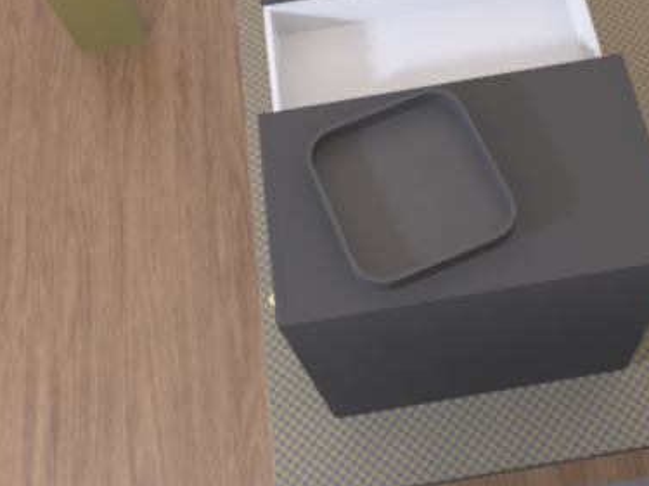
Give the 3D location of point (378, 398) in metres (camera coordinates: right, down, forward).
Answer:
(0.079, 0.224, 1.249)

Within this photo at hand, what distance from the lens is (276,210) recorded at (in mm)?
1006

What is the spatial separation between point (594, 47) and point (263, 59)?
2.406 feet

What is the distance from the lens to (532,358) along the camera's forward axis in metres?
1.17

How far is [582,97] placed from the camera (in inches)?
39.56

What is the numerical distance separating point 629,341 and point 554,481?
858mm

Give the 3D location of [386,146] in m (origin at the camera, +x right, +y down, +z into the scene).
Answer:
(0.074, -0.114, 1.015)

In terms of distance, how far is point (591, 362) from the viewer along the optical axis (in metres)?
1.22

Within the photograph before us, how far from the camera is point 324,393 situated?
119.2cm

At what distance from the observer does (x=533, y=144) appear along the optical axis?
0.99m

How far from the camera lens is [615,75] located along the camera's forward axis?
3.316 feet

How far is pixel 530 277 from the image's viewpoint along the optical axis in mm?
921
